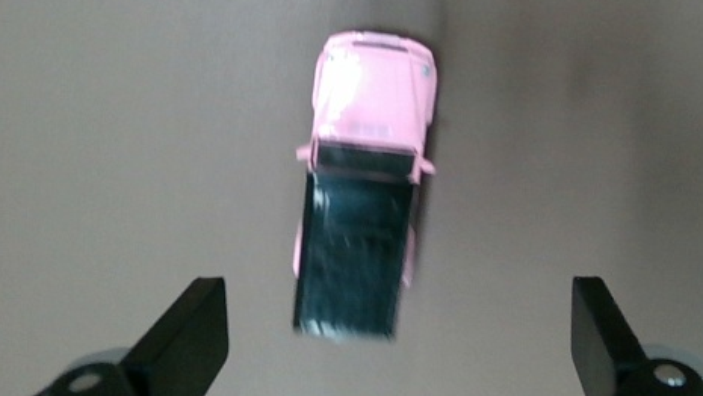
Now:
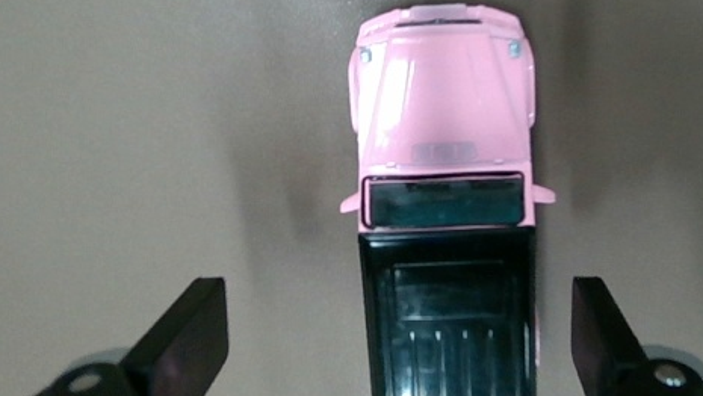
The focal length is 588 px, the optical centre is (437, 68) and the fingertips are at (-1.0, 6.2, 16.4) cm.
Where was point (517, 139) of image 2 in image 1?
[417, 129]
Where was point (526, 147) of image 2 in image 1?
[422, 135]
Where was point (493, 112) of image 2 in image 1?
[404, 110]
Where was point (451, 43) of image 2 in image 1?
[386, 61]
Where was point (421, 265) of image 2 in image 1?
[343, 196]
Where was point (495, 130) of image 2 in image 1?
[403, 122]
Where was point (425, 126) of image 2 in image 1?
[360, 111]
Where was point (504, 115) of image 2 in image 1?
[411, 113]
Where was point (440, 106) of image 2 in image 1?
[372, 100]
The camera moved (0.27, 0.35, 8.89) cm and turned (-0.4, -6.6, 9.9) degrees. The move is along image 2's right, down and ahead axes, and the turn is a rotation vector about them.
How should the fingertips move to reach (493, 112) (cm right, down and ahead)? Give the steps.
In image 1: (404, 110)
Lens distortion: small
Corrected for the turn = (404, 110) rotated by (0.4, 6.6, -9.9) degrees = (479, 105)
Disparity in x = 479 - 493 = -14 px
Pixels from centre = 479 - 437 = 42 px
Depth = (focal length * move right - pixels from centre * move ahead) / disparity = (588 * 0.27 - 42 * 8.89) / (-14) = (158.76 - 373.38) / (-14) = -214.62 / (-14) = 15.3 cm
Right of the camera = (x - centre x) * depth / focal length = (493 - 437) * 15.3 / 588 = 1.5 cm
Down from the camera = (y - centre y) * depth / focal length = (112 - 68) * 15.3 / 588 = 1.1 cm
From the fingertips = (right, down, depth) - fingertips = (1.5, 1.1, 15.3) - (-1.0, 6.2, 16.4) = (2.5, -5.1, -1.1) cm
Between the fingers? no
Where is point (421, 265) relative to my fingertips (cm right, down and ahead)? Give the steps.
In image 1: (343, 196)
Lens distortion: small
Corrected for the turn = (343, 196) rotated by (0.4, 6.6, -9.9) degrees = (434, 199)
Disparity in y = 199 - 265 = -66 px
Pixels from centre = 199 - 68 = 131 px
Depth = (focal length * move down - pixels from centre * move ahead) / disparity = (588 * 0.35 - 131 * 8.89) / (-66) = (205.8 - 1164.59) / (-66) = -958.79 / (-66) = 14.5 cm
Right of the camera = (x - centre x) * depth / focal length = (421 - 437) * 14.5 / 588 = -0.4 cm
Down from the camera = (y - centre y) * depth / focal length = (265 - 68) * 14.5 / 588 = 4.9 cm
From the fingertips = (right, down, depth) - fingertips = (-0.4, 4.9, 14.5) - (-1.0, 6.2, 16.4) = (0.6, -1.3, -1.9) cm
Between the fingers? maybe
